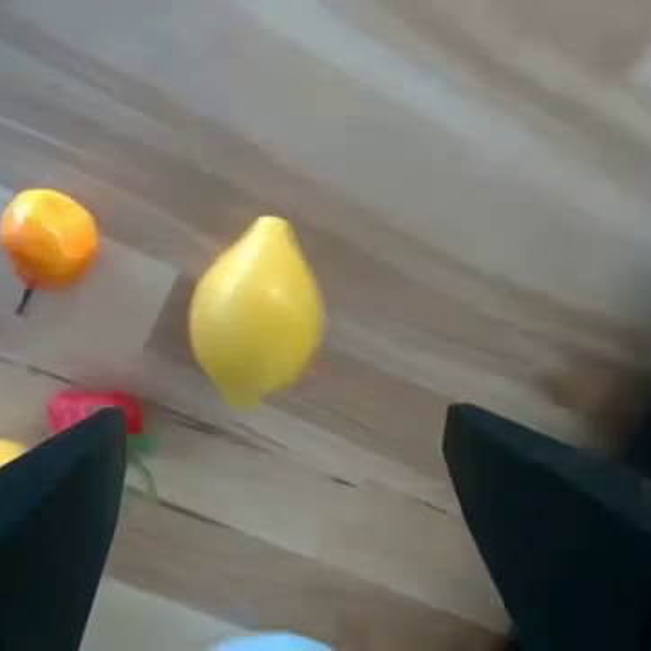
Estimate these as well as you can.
Q1. What does the fruit near (51, 241) measure across?
A1. 2.9 cm

Q2. How much is the width of the yellow lemon near (255, 306)?
A2. 4.4 cm

Q3. How much is the distance from the fruit near (51, 241) to the yellow lemon near (255, 306)?
A3. 6.8 cm

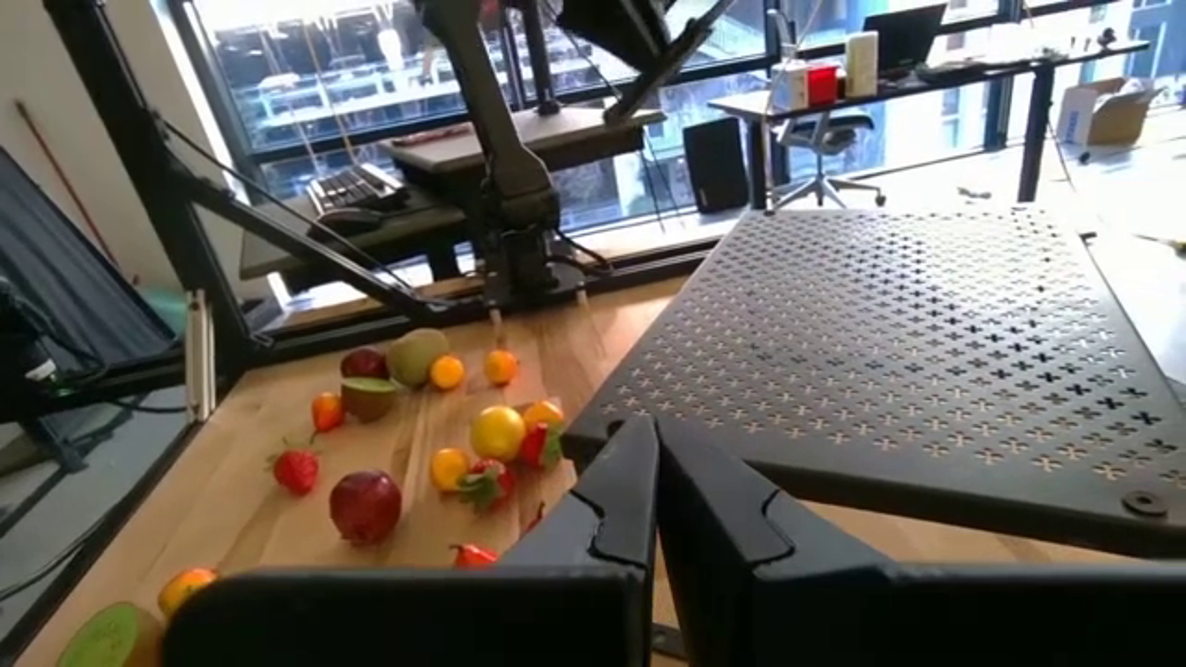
Q4. How much is the distance from the fruit near (364, 497) to the red strawberry near (488, 484)?
A4. 8.2 cm

